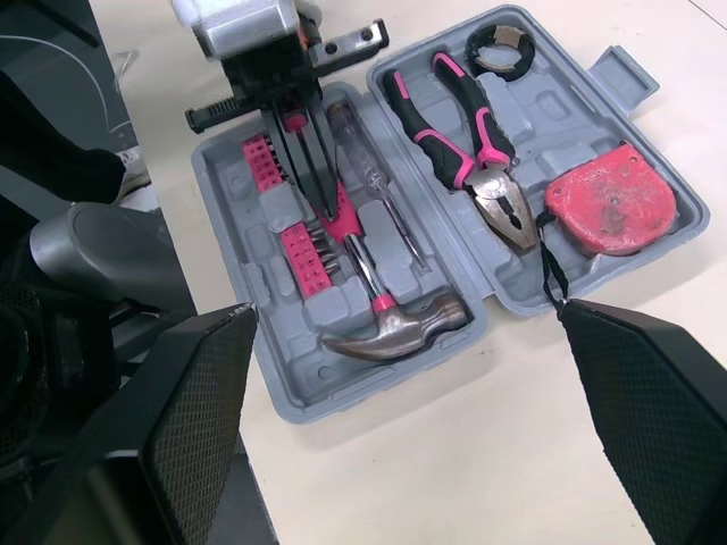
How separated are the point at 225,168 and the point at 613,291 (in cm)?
25.4

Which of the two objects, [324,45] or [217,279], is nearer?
[324,45]

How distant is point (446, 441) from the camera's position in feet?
0.74

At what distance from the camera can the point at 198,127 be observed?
0.26 metres

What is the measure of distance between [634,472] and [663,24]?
355mm

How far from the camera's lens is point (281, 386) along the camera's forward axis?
23.9cm

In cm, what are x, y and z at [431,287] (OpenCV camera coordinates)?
(3.7, 0.8, 25.0)

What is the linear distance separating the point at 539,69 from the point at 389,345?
0.683 ft

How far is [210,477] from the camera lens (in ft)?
0.24

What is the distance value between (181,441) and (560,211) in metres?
0.23

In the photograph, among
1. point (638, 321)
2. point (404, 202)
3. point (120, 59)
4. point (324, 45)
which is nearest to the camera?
point (638, 321)

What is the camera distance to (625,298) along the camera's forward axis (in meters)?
0.24

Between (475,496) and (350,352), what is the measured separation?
9.5cm

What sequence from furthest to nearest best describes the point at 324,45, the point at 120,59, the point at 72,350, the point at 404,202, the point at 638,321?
the point at 120,59, the point at 72,350, the point at 404,202, the point at 324,45, the point at 638,321

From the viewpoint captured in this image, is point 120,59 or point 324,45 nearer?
point 324,45

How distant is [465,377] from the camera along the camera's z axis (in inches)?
9.31

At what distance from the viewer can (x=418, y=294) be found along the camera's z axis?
250 millimetres

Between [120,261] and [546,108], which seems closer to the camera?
[546,108]

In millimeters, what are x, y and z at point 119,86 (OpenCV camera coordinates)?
(-205, -157, 371)

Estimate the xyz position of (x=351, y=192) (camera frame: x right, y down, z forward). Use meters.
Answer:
(-0.008, -0.051, 0.284)

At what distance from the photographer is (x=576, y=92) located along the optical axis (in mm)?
277

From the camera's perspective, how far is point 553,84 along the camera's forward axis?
286 mm
